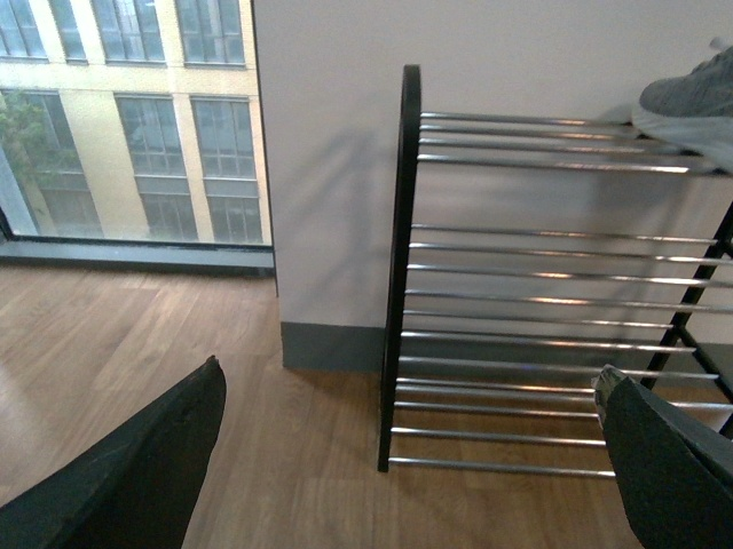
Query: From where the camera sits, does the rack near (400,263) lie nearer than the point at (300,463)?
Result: yes
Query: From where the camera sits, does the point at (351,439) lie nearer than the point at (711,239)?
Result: no
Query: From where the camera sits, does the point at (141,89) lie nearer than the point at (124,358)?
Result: no
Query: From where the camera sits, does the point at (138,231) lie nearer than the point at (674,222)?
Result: no
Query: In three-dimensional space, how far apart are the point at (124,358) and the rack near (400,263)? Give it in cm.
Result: around 66.0 centimetres
